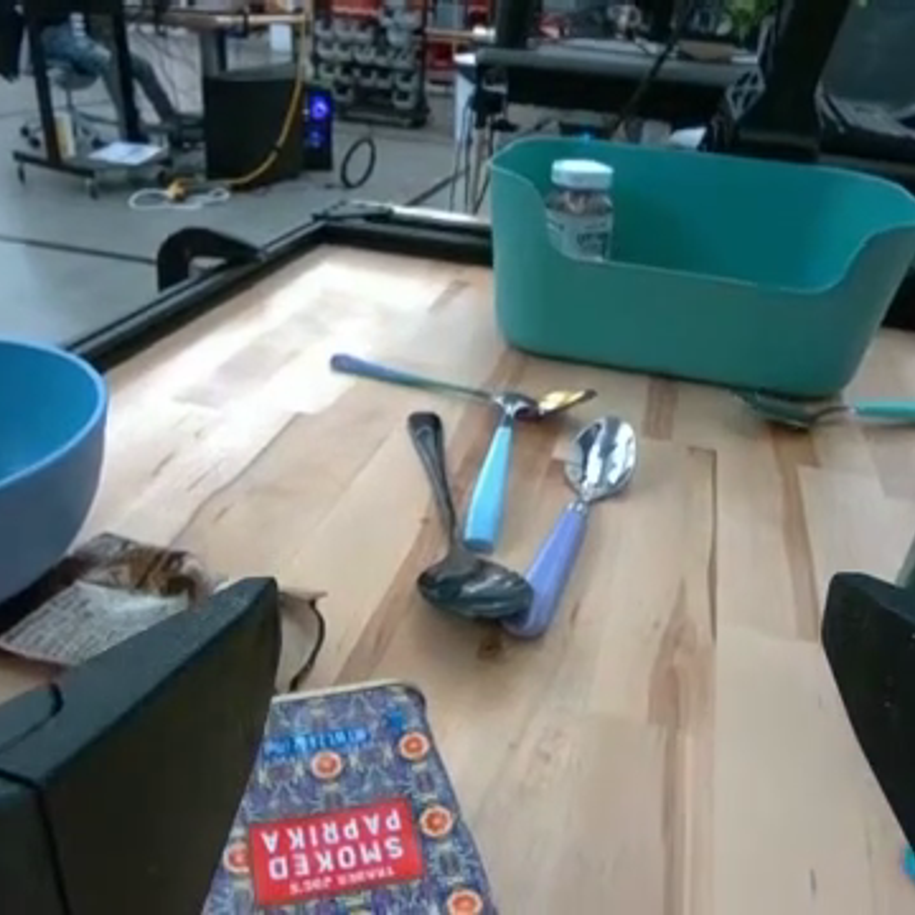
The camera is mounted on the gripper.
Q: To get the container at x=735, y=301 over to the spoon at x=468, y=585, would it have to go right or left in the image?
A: left
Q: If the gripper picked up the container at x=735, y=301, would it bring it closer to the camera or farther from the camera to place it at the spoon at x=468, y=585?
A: closer
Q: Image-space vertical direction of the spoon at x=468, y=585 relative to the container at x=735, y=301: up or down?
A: down
